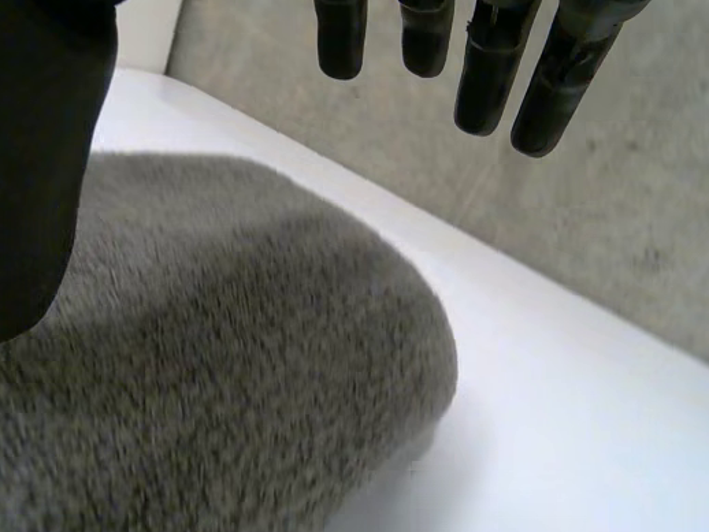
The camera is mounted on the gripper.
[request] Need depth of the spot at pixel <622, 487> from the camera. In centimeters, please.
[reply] 36.6 cm
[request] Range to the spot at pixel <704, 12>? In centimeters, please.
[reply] 54.1 cm
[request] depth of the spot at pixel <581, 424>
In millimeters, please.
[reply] 409 mm
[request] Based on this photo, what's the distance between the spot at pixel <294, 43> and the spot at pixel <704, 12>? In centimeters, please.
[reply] 49.1 cm
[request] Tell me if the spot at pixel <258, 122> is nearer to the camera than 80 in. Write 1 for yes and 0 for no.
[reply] 1
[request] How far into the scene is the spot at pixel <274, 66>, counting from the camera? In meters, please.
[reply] 0.801 m
